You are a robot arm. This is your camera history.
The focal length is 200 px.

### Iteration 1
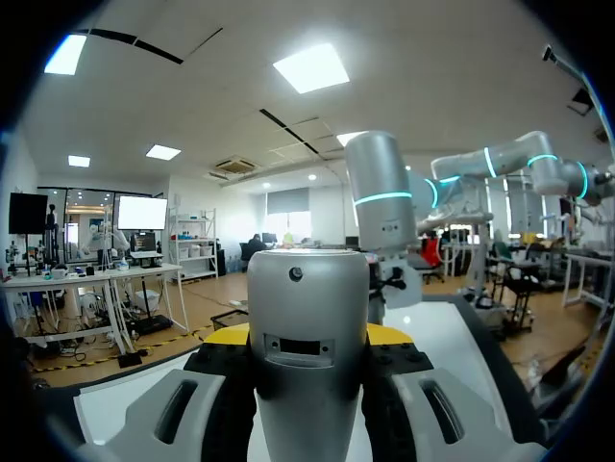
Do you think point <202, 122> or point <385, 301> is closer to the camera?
Point <385, 301>
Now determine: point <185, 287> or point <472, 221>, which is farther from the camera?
Point <185, 287>
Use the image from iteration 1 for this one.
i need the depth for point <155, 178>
12.8ft

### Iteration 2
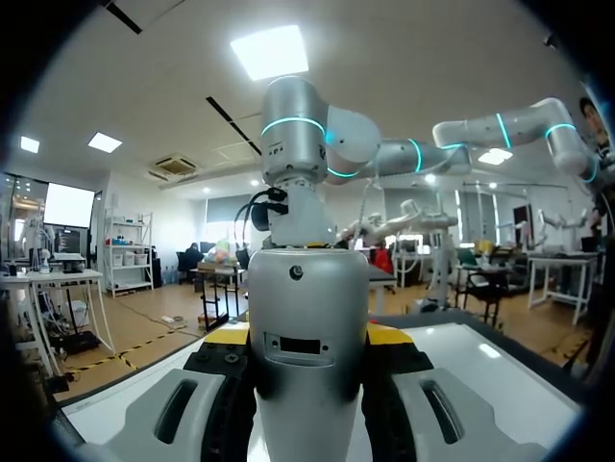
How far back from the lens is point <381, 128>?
8.3ft

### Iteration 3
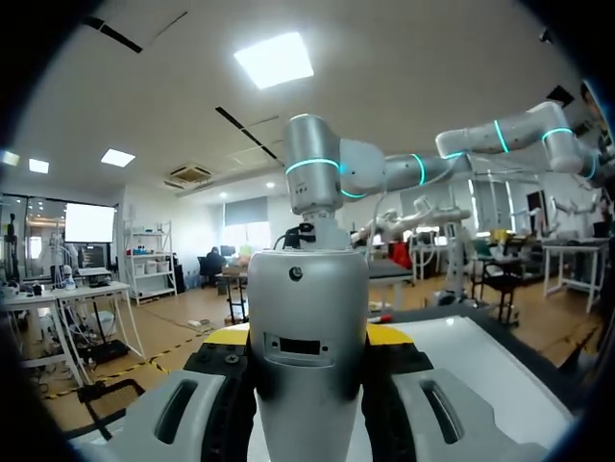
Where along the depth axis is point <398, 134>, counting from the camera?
9.0ft
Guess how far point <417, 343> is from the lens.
1.2ft
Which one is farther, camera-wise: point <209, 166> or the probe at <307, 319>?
Point <209, 166>
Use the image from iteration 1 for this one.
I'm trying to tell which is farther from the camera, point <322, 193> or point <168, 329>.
Point <322, 193>

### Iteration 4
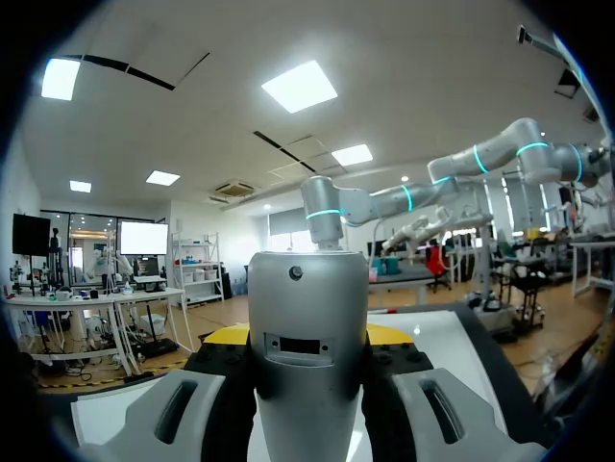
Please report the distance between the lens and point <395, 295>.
11.5ft

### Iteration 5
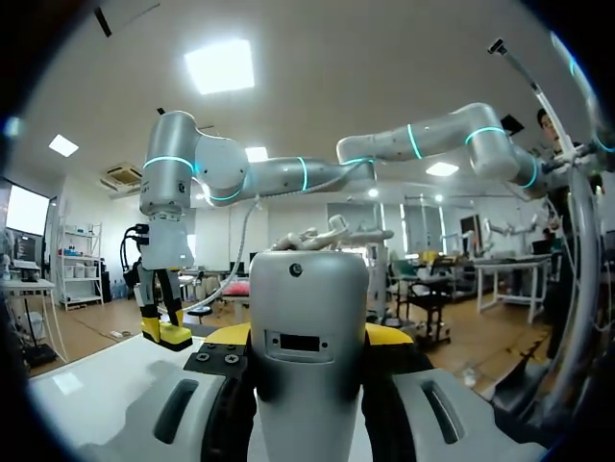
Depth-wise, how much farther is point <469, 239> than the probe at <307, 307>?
12.8ft
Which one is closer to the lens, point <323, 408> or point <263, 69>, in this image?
Point <323, 408>
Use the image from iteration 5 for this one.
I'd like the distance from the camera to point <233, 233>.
15.3ft
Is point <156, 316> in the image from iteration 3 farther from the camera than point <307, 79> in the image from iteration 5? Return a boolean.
True

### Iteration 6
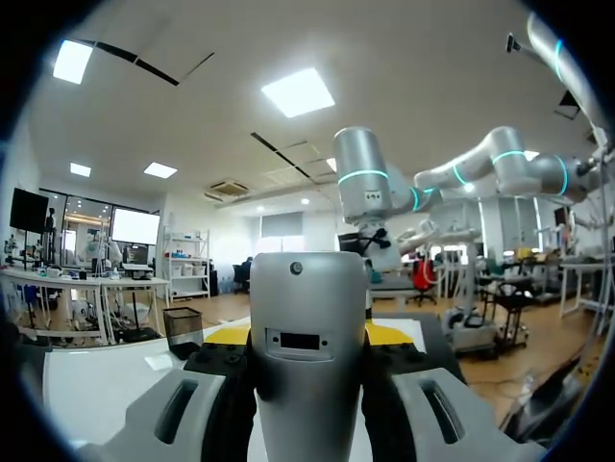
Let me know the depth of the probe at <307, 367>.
0.2ft
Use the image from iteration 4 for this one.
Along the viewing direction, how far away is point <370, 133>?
8.5ft
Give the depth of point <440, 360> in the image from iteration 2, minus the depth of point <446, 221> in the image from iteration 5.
-13.9ft
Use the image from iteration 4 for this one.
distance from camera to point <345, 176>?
13.2ft
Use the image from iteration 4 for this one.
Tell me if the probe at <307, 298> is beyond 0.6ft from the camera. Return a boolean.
False
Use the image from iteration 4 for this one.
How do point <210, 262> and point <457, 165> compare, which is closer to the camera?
Point <457, 165>
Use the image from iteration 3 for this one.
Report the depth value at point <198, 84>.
4.5ft
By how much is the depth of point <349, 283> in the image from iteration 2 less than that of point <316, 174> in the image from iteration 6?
12.4ft
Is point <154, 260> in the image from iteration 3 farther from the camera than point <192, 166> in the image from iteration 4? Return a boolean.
True
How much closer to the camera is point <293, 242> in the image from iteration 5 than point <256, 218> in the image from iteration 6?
16.0ft
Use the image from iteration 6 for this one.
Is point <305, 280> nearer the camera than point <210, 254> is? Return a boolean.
True
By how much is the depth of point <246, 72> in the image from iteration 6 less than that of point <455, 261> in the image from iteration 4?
8.7ft
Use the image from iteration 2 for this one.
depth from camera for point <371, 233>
4.7ft
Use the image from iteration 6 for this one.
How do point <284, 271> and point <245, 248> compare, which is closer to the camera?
Point <284, 271>
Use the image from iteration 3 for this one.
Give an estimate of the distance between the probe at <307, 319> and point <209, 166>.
13.5ft
